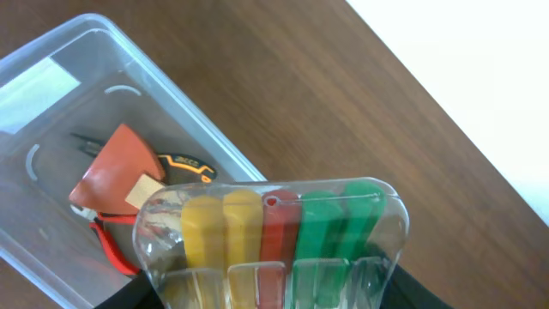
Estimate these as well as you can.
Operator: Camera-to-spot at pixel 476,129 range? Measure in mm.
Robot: 444
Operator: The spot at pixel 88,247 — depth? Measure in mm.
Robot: 310
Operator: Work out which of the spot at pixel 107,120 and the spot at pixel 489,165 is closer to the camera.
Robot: spot at pixel 107,120
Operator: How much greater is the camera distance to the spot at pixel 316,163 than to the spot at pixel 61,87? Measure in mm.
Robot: 110
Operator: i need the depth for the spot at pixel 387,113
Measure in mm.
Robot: 429
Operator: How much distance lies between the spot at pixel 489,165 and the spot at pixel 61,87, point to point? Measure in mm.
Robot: 627
